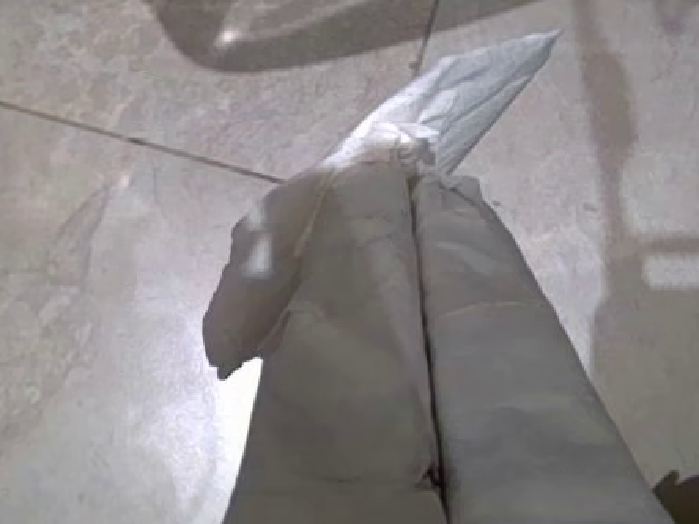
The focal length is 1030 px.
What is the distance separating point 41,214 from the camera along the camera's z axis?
2.336 feet

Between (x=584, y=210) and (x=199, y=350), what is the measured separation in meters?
0.291

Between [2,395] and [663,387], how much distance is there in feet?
1.506

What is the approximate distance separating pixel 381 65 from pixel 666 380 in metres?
0.301

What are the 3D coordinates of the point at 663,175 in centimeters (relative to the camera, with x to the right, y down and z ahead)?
(22.4, -6.3, 74.1)

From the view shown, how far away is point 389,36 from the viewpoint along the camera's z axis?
74.3cm

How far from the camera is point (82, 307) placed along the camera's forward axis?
705mm

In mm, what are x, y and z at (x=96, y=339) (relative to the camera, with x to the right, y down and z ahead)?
(-177, 53, 703)

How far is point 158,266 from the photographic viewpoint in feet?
2.336

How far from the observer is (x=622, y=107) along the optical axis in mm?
745

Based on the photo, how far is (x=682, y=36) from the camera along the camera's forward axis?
0.755 meters

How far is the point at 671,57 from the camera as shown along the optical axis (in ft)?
2.467

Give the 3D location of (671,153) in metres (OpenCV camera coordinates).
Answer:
(0.230, -0.079, 0.743)

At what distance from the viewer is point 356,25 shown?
0.742m

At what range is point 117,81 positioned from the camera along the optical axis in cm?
72.7
